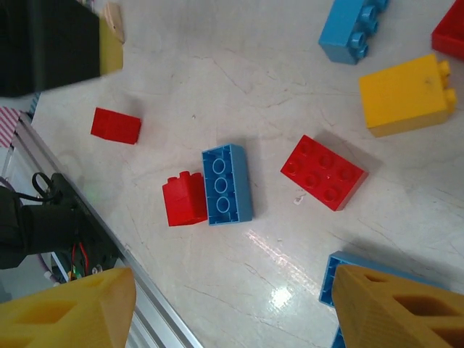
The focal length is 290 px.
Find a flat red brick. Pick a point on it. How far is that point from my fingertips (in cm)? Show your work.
Where the fingertips would meet: pixel (233, 282), depth ≈ 9.3 cm
Flat red brick: pixel (325, 172), depth ≈ 18.9 cm
Forward = object depth - fingertip depth = 18.9 - 9.3 = 9.6 cm
Right of the fingertips ≈ 6.3 cm
Down from the fingertips ≈ -3.7 cm
Distance = sqrt(forward^2 + right^2 + down^2) = sqrt(9.6^2 + 6.3^2 + (-3.7)^2) = 12.1 cm
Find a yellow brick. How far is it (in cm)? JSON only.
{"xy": [406, 93], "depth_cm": 15.4}
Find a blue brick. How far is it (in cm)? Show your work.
Location: (227, 184)
Opposite edges: (204, 186), (250, 181)
Span in pixels = sqrt((250 - 204)^2 + (186 - 181)^2) = 46 px
Real span ≈ 3.8 cm
Distance = focal length * real span / span in pixels = 290 * 3.8 / 46 = 24.0 cm
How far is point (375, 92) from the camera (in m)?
0.163
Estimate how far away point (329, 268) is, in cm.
17.8
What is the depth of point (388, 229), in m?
0.182
